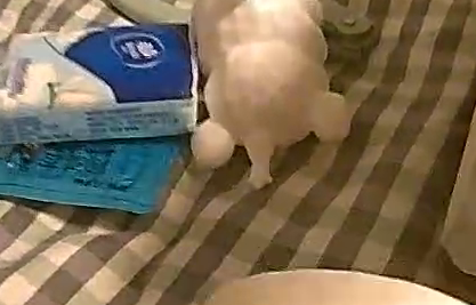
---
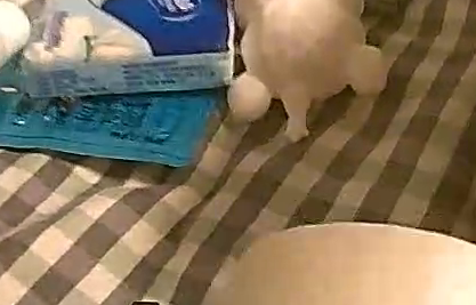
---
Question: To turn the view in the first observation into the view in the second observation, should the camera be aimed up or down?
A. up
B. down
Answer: B

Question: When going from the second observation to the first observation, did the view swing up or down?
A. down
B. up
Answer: B

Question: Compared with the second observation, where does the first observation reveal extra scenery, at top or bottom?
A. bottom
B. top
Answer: B

